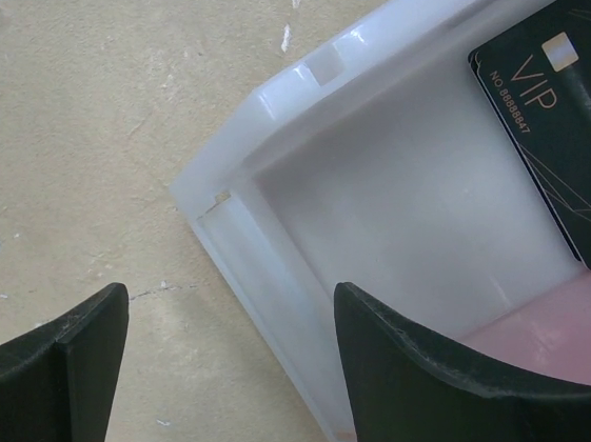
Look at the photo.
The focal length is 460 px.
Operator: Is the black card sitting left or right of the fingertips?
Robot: right
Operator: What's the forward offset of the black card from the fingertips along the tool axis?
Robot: 64mm
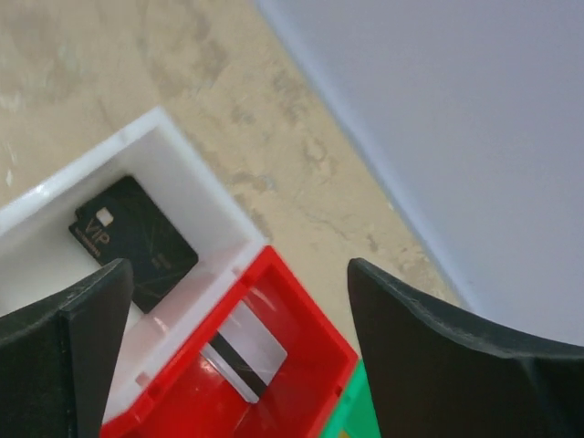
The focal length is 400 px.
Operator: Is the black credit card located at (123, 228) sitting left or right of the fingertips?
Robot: left
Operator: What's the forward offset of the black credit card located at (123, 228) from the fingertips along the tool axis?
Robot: 106mm
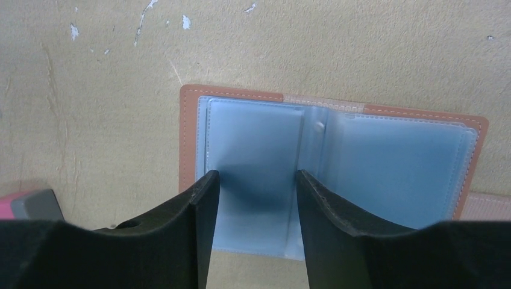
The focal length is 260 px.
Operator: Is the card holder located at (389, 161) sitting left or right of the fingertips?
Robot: right
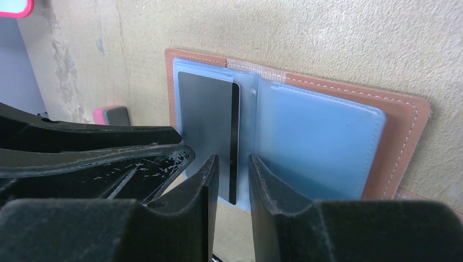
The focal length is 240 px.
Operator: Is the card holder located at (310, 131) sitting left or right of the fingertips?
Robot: right
